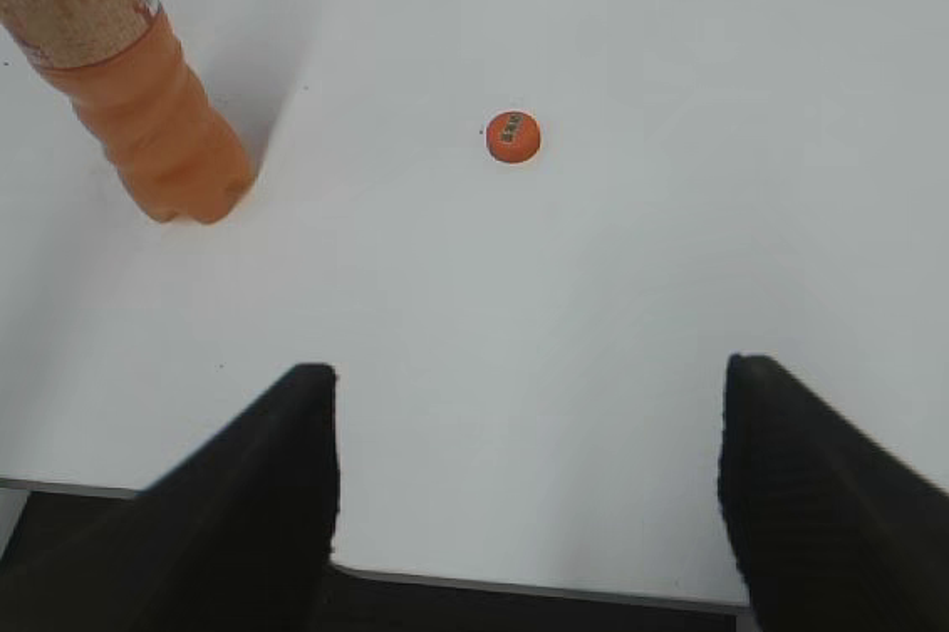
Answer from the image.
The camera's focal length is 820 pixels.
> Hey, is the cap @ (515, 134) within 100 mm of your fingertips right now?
No.
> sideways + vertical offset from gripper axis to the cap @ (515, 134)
3 mm left, 54 mm down.
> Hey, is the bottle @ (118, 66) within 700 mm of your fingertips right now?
Yes.
